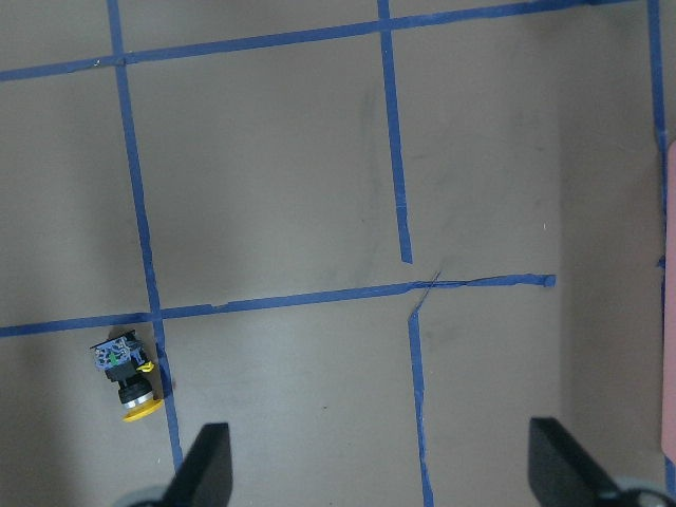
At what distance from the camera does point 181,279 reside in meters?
0.465

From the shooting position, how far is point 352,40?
438 millimetres

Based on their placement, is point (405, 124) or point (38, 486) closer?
point (405, 124)

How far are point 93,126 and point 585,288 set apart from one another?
48.0 cm

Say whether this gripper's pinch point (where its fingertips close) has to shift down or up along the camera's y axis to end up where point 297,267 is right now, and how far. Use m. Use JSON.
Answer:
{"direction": "up", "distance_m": 0.046}

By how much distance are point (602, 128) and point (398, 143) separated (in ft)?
0.601

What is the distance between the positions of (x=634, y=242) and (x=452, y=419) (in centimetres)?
23.6

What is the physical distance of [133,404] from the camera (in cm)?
44.8

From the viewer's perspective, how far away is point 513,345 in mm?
462

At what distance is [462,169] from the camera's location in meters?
0.447

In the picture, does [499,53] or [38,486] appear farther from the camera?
[38,486]

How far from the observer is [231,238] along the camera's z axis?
459 mm

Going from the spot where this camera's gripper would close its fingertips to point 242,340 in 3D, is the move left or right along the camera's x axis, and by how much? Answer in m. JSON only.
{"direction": "left", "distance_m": 0.105}

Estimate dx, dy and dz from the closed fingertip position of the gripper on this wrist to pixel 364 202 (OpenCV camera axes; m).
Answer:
(0.011, -0.107, 0.292)

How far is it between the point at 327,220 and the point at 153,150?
0.569 ft

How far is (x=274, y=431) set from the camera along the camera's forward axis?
478 millimetres

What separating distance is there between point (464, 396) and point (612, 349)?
145 millimetres

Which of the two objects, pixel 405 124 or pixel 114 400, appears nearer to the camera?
pixel 405 124

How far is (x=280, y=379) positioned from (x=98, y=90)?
0.318m

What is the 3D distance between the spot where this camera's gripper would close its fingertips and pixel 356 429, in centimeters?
33.4

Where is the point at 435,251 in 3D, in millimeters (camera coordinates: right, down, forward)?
(89, -3, 455)

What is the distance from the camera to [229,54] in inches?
17.41

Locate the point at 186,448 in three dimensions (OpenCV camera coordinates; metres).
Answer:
(-0.151, 0.190, 0.483)

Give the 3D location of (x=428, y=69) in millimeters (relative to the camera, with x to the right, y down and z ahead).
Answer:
(80, -167, 439)

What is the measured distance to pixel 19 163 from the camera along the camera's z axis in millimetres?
458
